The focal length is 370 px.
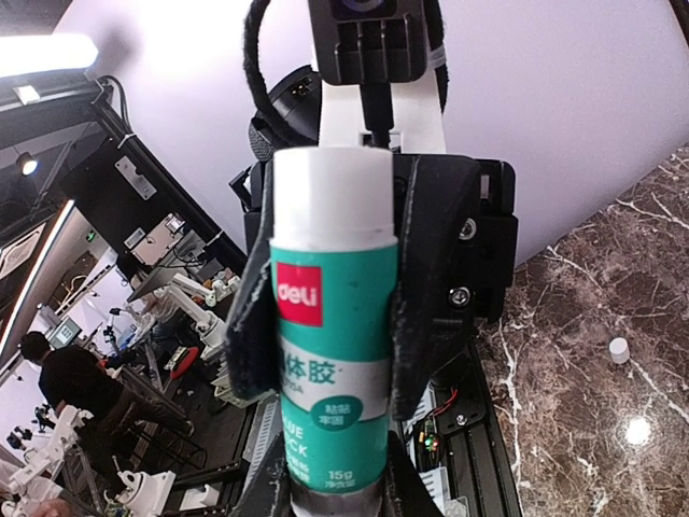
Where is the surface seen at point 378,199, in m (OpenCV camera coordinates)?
(0.007, -0.009, 0.058)

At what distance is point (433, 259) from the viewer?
6.9 centimetres

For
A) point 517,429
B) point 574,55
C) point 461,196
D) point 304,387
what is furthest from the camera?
point 574,55

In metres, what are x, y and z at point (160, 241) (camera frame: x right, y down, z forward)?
(-0.404, -0.040, 0.795)

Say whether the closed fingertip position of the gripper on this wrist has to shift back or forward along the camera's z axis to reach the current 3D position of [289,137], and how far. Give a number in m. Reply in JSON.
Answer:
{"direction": "forward", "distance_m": 0.100}

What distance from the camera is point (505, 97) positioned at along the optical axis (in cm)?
51.6

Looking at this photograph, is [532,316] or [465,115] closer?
[532,316]

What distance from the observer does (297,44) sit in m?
0.506

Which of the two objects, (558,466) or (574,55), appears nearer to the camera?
(558,466)

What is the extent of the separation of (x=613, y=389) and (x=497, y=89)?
466mm

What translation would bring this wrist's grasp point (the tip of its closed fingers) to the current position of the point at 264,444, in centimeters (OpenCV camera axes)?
(-14.6, 33.0, 59.4)

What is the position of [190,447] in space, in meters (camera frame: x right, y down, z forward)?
(-1.135, 1.479, 2.487)

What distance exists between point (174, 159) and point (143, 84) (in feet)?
0.501

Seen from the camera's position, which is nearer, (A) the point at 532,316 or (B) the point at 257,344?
(B) the point at 257,344

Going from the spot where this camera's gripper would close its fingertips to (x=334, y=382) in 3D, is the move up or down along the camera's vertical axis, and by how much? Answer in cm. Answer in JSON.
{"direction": "up", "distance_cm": 3.1}

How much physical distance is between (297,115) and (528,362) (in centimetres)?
43.7

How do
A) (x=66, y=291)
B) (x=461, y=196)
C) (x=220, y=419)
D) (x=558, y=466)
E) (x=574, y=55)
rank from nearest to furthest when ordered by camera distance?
(x=461, y=196), (x=558, y=466), (x=574, y=55), (x=220, y=419), (x=66, y=291)

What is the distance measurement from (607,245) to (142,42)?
33.14 inches

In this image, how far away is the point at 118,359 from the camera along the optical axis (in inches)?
114.18

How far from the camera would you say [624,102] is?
485 mm

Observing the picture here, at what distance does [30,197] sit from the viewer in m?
3.385

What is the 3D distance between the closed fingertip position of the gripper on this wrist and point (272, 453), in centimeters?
2.1

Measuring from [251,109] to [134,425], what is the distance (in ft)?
8.914

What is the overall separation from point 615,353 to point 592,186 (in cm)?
37.1

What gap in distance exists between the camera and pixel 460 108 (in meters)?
0.533

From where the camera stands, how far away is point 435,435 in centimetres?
44.9

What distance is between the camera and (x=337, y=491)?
0.066m
